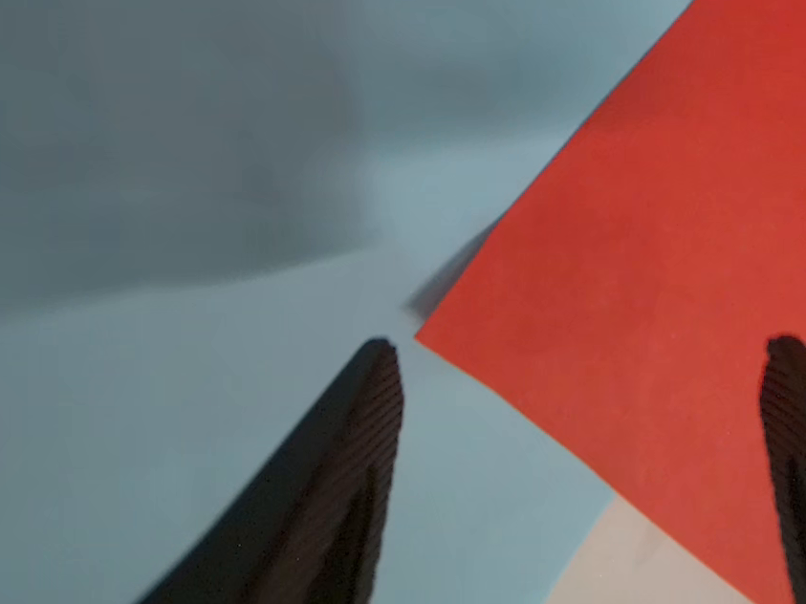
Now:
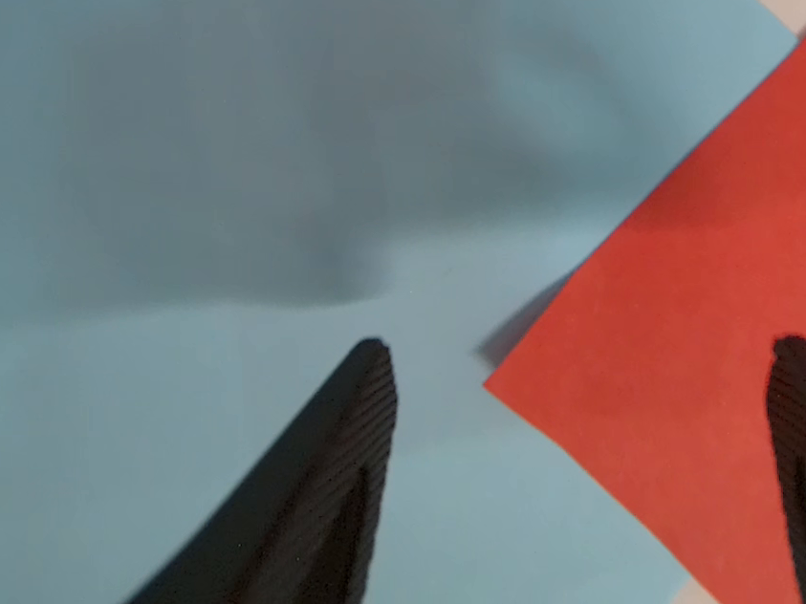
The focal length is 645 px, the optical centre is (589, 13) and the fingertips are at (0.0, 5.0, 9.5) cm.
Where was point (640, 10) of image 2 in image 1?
out of view
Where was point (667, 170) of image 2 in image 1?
[583, 119]
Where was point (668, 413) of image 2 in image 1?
[591, 345]
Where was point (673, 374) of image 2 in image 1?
[594, 308]
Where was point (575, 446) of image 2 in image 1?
[504, 386]
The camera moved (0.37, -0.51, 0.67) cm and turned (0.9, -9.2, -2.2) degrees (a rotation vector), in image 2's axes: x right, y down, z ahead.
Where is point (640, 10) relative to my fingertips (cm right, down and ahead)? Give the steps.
In image 1: out of view, so can't triangulate
Estimated depth ≈ 10.9 cm
Right of the camera = (x − centre x) × depth ÷ focal length = (640 − 589) × 10.9 ÷ 645 = 0.9 cm
Down from the camera = (y − centre y) × depth ÷ focal length = (10 − 13) × 10.9 ÷ 645 = -0.1 cm
Offset = (right, down, depth) − fingertips = (0.9, -0.1, 10.9) − (0.0, 5.0, 9.5) = (0.9, -5.1, 1.4) cm
If I closed now, would that point be between the fingertips? no
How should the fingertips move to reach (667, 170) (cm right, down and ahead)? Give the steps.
In image 1: (583, 119)
Lens distortion: small
With the camera's turn undone = (583, 119) rotated by (-0.9, 9.2, 2.2) degrees = (683, 132)
Shift in y = 132 − 170 = -38 px
Pixels from centre = 132 − 13 = 119 px
Depth = (focal length × move down − pixels from centre × move ahead) ÷ shift = (645 × (-0.51) − 119 × 0.67) ÷ (-38) = (-328.95 − 79.73) ÷ (-38) = -408.68 ÷ (-38) = 10.8 cm
Right of the camera = (x − centre x) × depth ÷ focal length = (667 − 589) × 10.8 ÷ 645 = 1.3 cm
Down from the camera = (y − centre y) × depth ÷ focal length = (170 − 13) × 10.8 ÷ 645 = 2.6 cm
Offset = (right, down, depth) − fingertips = (1.3, 2.6, 10.8) − (0.0, 5.0, 9.5) = (1.3, -2.4, 1.3) cm
If I closed now, would that point be between the fingertips? no
